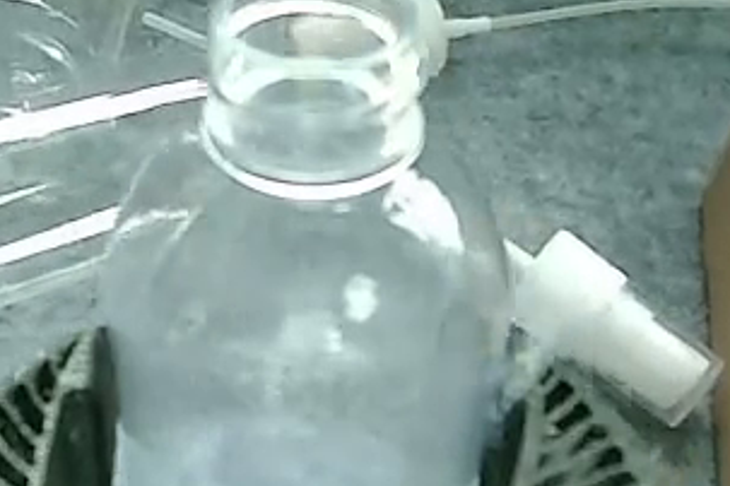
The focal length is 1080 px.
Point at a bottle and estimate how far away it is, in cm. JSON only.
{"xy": [307, 299], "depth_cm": 10.4}
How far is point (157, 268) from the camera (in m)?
0.111
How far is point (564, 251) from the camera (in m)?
0.231
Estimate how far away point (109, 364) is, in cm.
12.1
